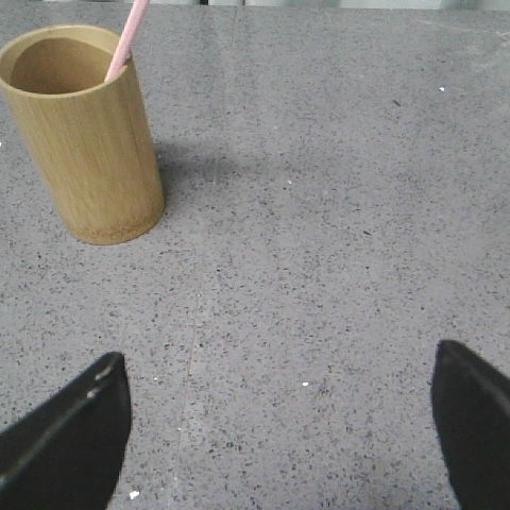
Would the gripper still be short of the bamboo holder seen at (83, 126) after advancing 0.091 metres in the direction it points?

yes

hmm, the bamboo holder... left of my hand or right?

left

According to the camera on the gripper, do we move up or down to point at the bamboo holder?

up

